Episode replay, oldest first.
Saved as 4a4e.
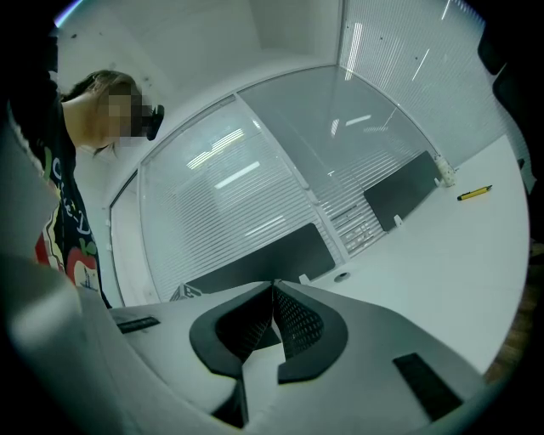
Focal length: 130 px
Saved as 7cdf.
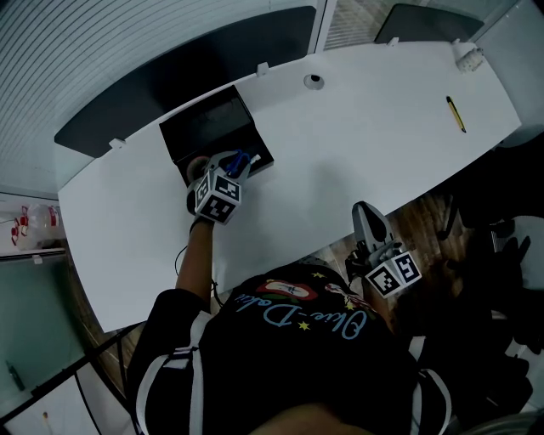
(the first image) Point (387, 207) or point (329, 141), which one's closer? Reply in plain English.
Going with point (387, 207).

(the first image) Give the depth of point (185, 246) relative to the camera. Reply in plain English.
It's roughly 69 centimetres from the lens.

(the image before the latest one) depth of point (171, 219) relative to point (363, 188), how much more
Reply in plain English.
Estimated 17 centimetres.

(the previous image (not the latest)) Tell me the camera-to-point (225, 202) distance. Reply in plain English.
It's 70 centimetres away.

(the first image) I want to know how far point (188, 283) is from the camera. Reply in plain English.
Depth: 60 centimetres.

